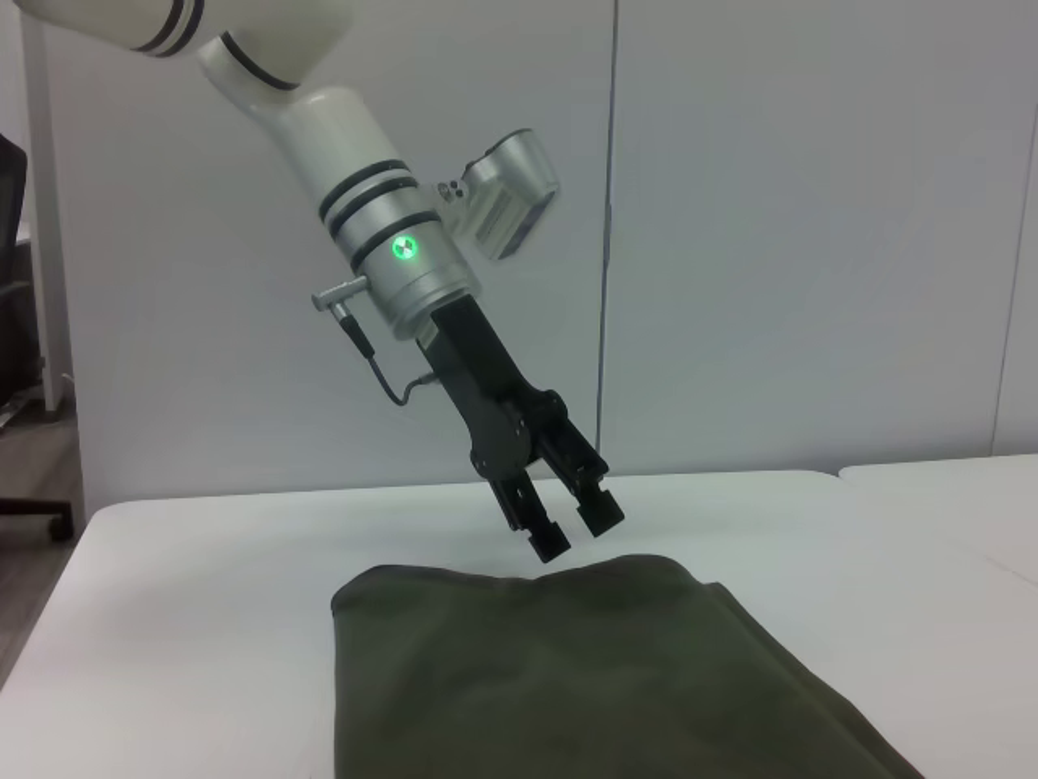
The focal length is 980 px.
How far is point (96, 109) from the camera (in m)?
0.690
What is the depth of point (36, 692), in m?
0.485
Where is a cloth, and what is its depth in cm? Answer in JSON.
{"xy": [618, 669], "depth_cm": 49.0}
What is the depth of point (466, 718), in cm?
43.9
